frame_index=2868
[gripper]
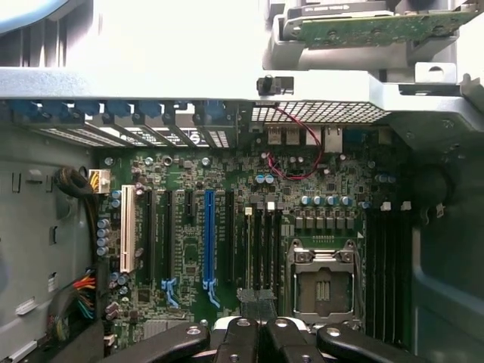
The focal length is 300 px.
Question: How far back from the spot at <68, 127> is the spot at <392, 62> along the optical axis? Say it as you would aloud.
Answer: five inches

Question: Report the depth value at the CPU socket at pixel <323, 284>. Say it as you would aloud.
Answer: twelve inches

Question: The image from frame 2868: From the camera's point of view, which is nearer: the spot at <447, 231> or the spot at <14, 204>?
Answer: the spot at <14, 204>

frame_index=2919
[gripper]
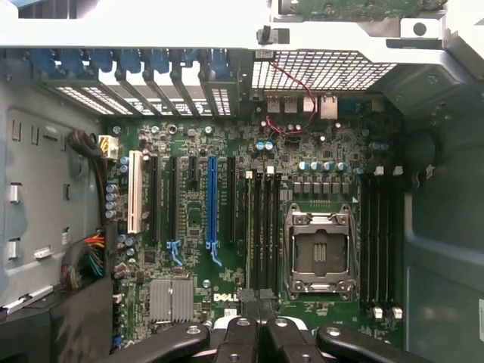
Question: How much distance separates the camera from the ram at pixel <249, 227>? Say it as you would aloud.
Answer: thirteen inches

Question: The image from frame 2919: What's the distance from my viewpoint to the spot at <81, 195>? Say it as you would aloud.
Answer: eleven inches

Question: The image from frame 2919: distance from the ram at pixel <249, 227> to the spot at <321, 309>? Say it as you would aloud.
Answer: five inches

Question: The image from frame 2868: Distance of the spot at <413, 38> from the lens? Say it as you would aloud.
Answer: twelve inches

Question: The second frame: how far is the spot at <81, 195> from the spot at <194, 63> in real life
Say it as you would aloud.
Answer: seven inches

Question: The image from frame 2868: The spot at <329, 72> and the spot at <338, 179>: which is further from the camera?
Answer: the spot at <338, 179>

